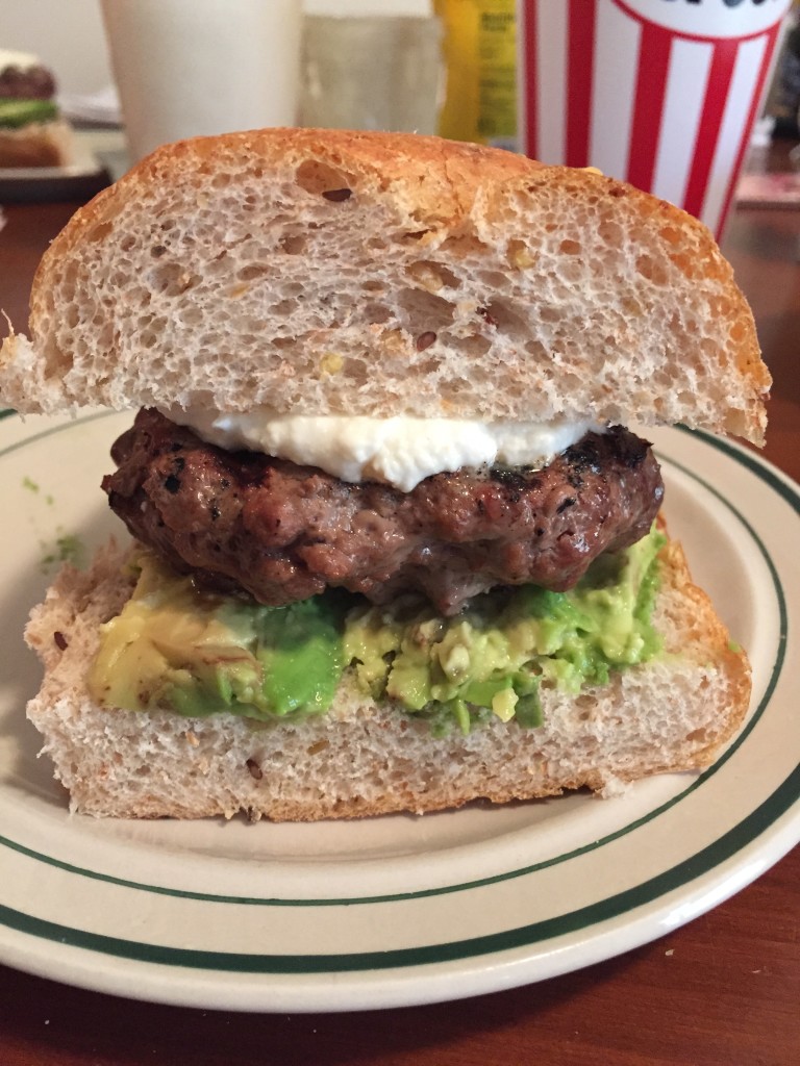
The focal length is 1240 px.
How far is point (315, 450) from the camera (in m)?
0.195
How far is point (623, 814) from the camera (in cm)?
19.5
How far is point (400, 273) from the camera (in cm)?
18.9
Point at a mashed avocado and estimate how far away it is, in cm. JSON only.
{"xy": [380, 648], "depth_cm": 20.9}
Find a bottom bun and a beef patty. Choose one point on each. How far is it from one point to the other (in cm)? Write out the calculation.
Bottom bun: at (378, 735), depth ≈ 20.7 cm
Beef patty: at (375, 521), depth ≈ 19.5 cm
Offset in the image plane ≈ 3.6 cm
Depth offset = 20.7 − 19.5 = 1.2 cm
Distance = √(offset in the image plane² + depth offset²) = √(3.6² + 1.2²) = 3.8 cm
